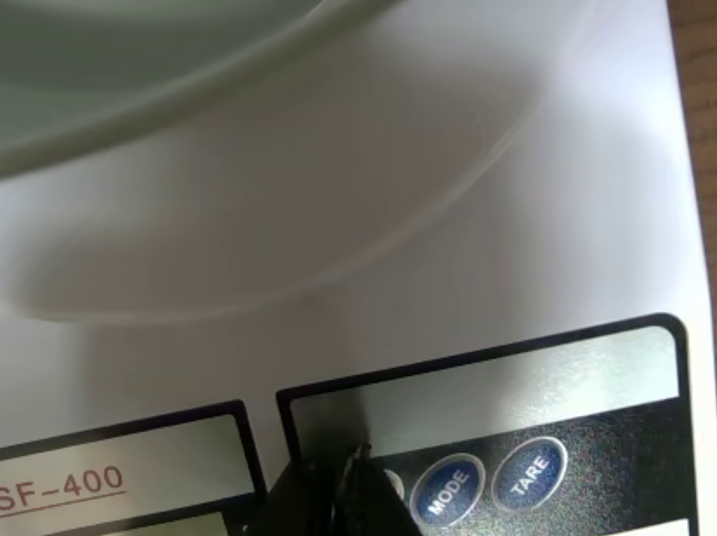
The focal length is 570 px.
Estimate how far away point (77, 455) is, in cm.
9.4
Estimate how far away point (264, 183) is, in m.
0.082
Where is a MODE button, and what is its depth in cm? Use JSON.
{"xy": [447, 491], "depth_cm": 9.8}
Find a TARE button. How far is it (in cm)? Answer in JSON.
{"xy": [530, 477], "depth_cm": 9.8}
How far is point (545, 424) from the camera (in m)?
0.096
